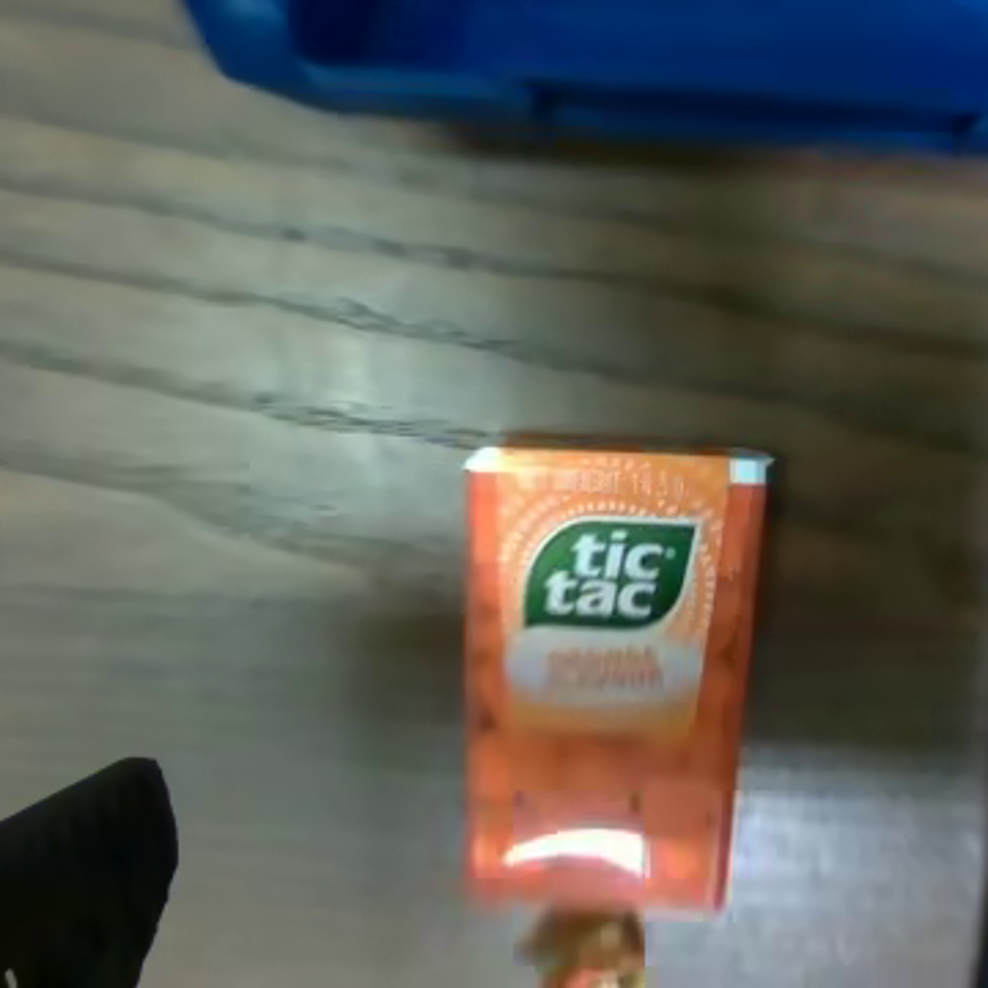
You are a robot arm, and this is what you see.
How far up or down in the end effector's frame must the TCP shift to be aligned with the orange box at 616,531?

up: 2 cm

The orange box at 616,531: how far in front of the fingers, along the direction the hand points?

3 cm

